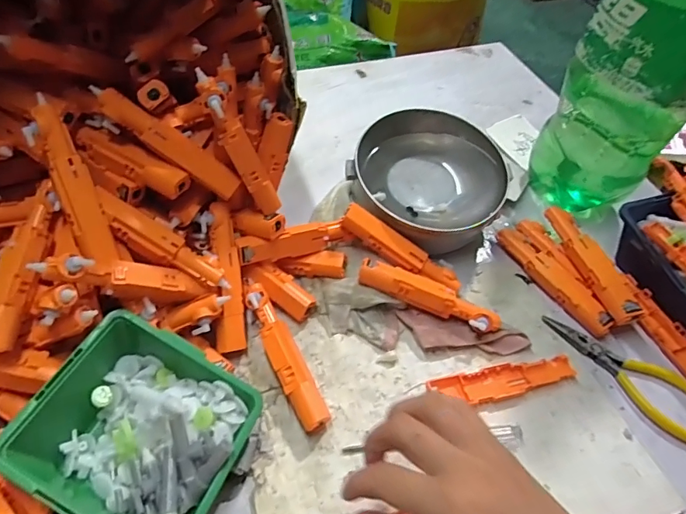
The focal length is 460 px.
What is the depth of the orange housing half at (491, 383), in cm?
36.3
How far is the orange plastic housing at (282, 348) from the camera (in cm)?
36.1
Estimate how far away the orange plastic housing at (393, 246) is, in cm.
41.4
